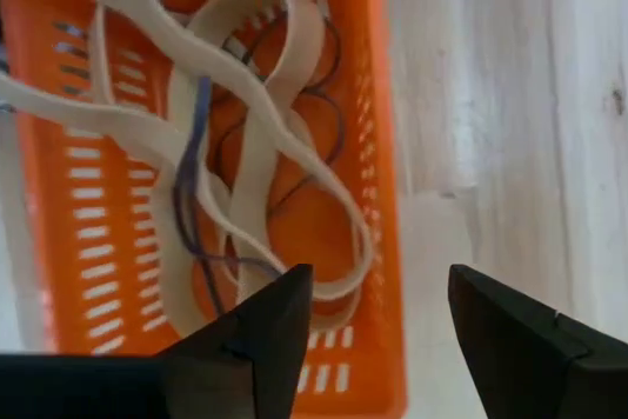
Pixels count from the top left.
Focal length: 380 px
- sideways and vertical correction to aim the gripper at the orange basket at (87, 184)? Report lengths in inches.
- Left 4.0 inches and up 0.7 inches
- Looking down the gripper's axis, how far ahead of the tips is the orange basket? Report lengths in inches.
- Roughly 1.3 inches
